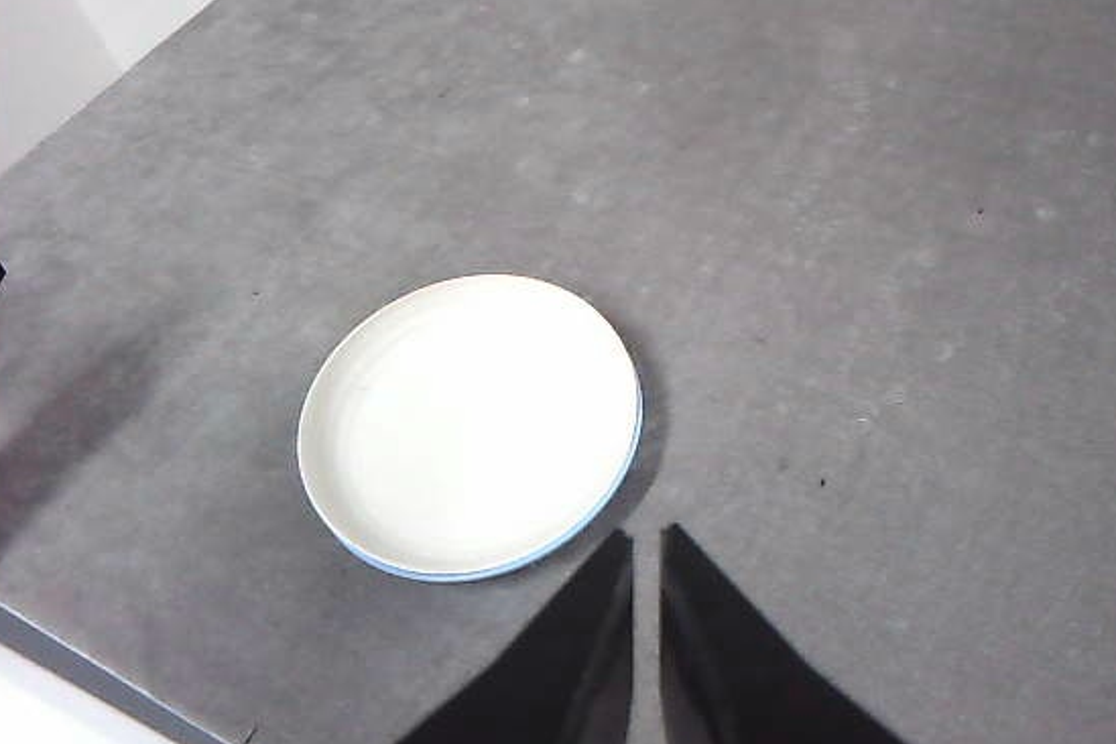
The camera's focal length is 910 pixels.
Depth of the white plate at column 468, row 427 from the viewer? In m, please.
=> It's 0.555 m away.
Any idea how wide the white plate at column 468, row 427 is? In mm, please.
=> Looks like 202 mm.
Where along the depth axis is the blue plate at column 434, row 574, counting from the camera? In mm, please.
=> Around 489 mm.
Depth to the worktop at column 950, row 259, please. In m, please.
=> It's about 0.597 m away.
